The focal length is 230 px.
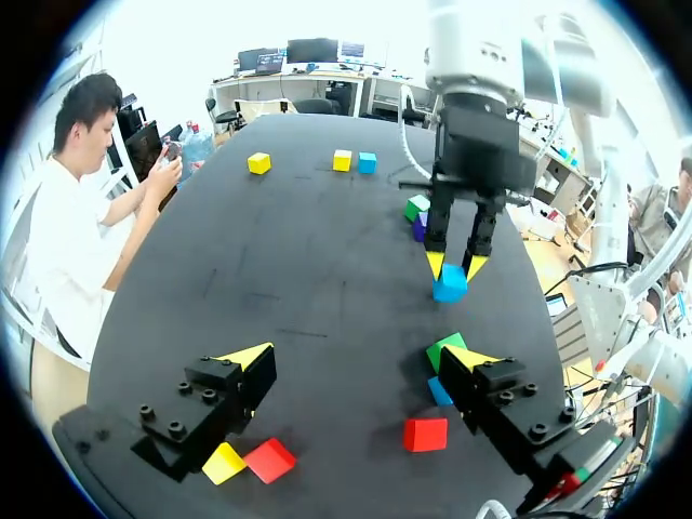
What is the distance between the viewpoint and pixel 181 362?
0.570 ft

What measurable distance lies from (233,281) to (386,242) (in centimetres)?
20.5

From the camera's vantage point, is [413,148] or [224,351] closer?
[224,351]

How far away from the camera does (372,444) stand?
0.161 metres

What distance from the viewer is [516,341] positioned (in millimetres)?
236

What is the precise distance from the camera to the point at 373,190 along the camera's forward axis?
0.376m

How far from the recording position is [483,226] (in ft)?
0.673

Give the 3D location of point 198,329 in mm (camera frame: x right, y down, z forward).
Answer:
(-176, 72, 201)

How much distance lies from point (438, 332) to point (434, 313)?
0.025 m

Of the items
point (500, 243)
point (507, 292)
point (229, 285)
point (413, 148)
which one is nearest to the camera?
point (229, 285)

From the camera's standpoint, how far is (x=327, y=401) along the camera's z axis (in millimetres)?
183

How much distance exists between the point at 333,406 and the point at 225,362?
148 millimetres

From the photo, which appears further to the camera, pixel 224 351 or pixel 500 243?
pixel 500 243

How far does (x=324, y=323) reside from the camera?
0.757 feet

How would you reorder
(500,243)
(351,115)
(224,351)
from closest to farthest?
1. (224,351)
2. (500,243)
3. (351,115)

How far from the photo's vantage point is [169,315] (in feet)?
0.659

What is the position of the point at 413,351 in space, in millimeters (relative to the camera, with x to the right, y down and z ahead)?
(60, 92, 222)

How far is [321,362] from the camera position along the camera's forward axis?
20.6 cm

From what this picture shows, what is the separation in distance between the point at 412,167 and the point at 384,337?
0.373 m

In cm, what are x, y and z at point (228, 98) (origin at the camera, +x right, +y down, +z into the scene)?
(-166.8, -216.3, 202.6)

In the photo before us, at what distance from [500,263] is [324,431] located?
1.103ft

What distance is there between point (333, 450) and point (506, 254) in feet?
1.233

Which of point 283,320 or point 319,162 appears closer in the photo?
point 283,320
